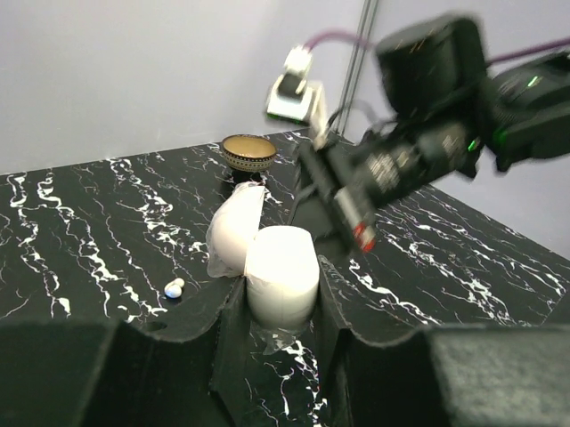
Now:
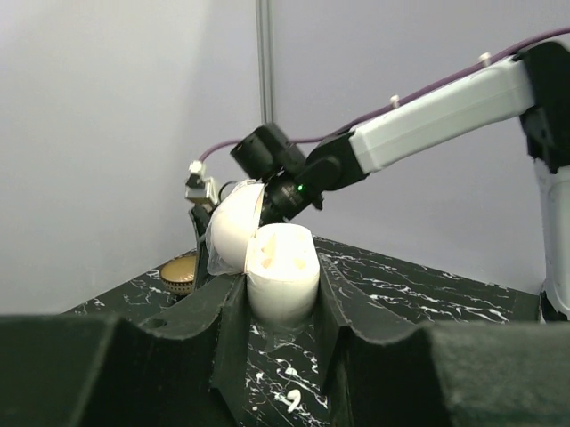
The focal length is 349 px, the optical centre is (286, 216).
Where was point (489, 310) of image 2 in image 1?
[546, 275]
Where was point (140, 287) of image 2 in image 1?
[199, 155]
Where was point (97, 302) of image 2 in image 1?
[158, 156]
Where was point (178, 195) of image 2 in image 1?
[256, 74]
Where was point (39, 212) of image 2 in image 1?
[124, 46]
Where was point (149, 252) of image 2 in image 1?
[214, 124]
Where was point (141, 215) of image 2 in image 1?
[216, 84]
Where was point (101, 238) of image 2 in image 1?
[175, 95]
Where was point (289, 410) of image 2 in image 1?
hidden
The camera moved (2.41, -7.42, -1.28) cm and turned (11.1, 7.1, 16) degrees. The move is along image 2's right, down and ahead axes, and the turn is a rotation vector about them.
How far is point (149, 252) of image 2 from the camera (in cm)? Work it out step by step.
Same point in image 1: (214, 124)
Lens distortion: small
Without the rotation = (214, 124) rotated by (-11.1, -7.1, -16) degrees = (157, 220)
Parallax in y = 220 - 252 = -32 px
Pixels from centre = 220 - 216 = 4 px
Depth = (focal length · move down - pixels from centre · move ahead) / parallax = (349 · (-7.42) - 4 · (-1.28)) / (-32) = (-2589.58 - (-5.12)) / (-32) = -2584.46 / (-32) = 80.8 cm
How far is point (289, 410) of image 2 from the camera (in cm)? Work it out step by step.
Same point in image 1: hidden, so can't triangulate
Estimated depth ≈ 46.5 cm
